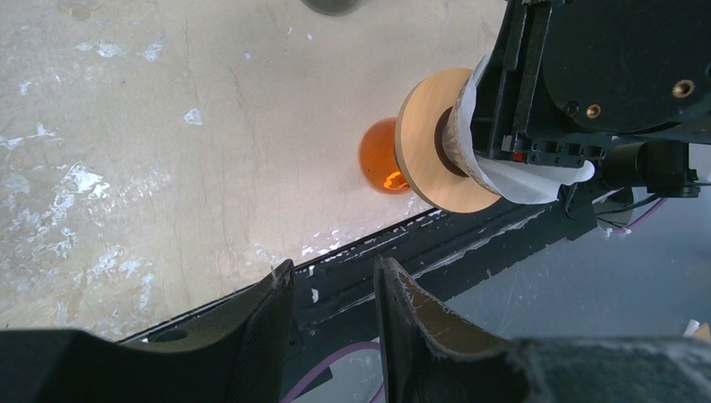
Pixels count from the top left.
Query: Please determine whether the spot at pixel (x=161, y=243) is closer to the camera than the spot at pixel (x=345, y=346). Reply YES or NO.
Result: YES
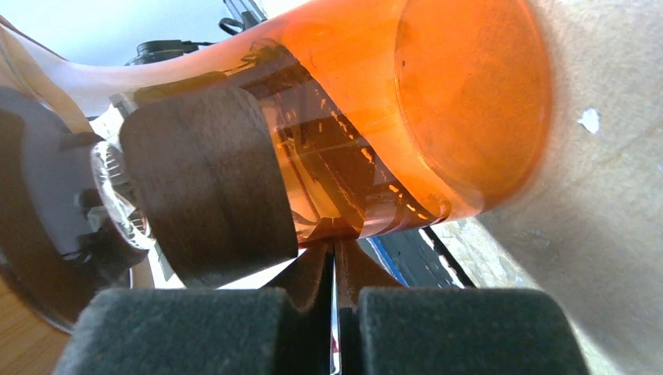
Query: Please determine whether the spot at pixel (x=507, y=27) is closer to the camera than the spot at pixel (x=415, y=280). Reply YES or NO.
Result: YES
